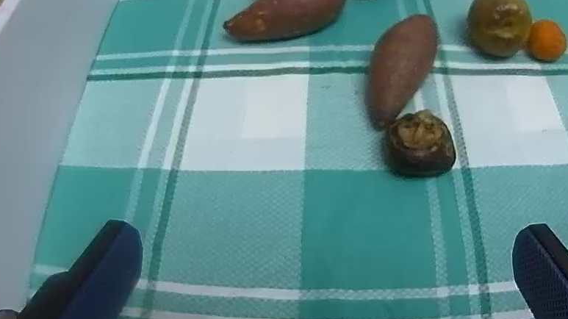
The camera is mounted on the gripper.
Estimate the sweet potato at (x=405, y=50)'s real width, not how big it looks in the image. about 36 mm
Tell me the distance between the camera and the sweet potato at (x=405, y=50). about 278 mm
For the log: distance between the brown-green fruit at (x=499, y=13) and the sweet potato at (x=405, y=50)? about 76 mm
